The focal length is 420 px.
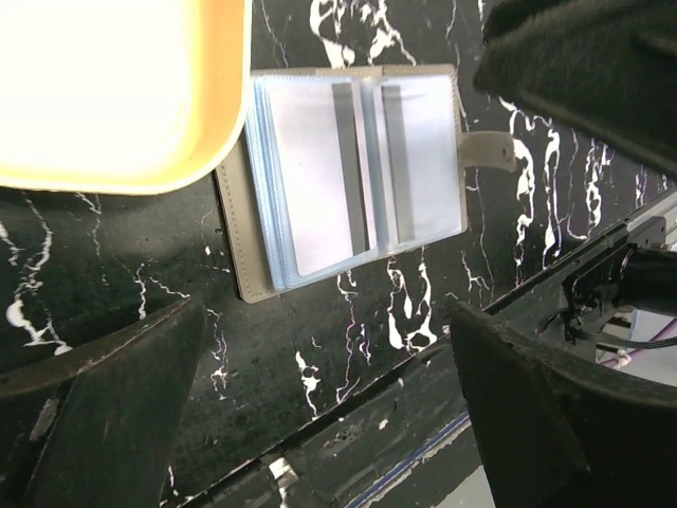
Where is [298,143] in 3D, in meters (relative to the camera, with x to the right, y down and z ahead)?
(-0.014, -0.051, 0.187)

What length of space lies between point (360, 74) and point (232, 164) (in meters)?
0.083

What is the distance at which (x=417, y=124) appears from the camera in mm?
231

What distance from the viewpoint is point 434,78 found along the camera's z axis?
0.767 ft

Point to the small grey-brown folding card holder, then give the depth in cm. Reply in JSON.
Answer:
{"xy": [354, 175], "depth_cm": 21.0}

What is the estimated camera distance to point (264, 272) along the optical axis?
0.197 metres

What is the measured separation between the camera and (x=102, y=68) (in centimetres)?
15.1

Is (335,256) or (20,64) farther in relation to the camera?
(335,256)

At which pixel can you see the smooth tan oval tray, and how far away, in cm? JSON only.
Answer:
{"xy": [107, 95], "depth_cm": 15.3}

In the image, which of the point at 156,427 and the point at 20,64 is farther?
the point at 20,64

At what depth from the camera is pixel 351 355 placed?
0.243m

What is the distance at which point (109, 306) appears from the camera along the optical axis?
168mm

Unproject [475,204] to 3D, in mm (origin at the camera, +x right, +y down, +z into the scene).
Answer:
(100, -36, 285)

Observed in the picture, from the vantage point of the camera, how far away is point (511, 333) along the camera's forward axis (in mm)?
108

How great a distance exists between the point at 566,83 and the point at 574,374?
0.233 feet

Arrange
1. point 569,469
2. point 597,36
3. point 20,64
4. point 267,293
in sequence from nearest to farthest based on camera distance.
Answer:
point 569,469
point 597,36
point 20,64
point 267,293

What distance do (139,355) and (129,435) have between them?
1.8cm

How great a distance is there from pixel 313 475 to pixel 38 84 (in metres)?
0.233

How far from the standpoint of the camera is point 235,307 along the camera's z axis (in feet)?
0.651
